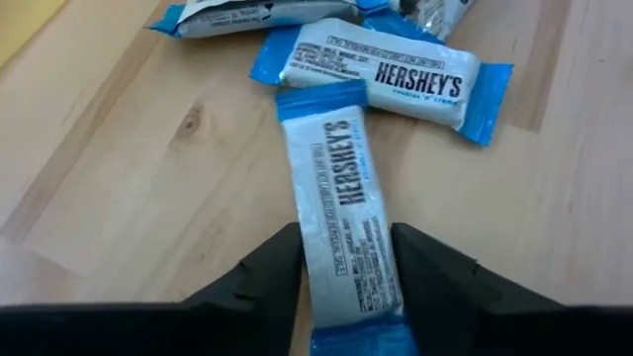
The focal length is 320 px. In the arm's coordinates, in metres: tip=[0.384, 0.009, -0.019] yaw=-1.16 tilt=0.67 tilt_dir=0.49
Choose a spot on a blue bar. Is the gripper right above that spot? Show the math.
Blue bar: pixel (340, 214)
Spot straight below the gripper: (348, 236)
Error right in the image: about -0.003 m
Error up in the image: about 0.003 m
Image right, in the arm's axes = (cos(yaw), sin(yaw)) = (cos(-1.16), sin(-1.16)) = (0.399, -0.917)
Image up, in the arm's axes = (-sin(yaw), cos(yaw)) = (0.917, 0.399)
Move = error right * image right + error up * image up = -0.003 * (0.399, -0.917) + 0.003 * (0.917, 0.399) = (0.002, 0.004) m
Target = tip + move = (0.384, 0.009) + (0.002, 0.004) = (0.386, 0.013) m
Length of the move = sqrt(0.002^2 + 0.004^2) = 0.004 m
Lined up (within 0.02 m)? 0.004 < 0.02, so yes
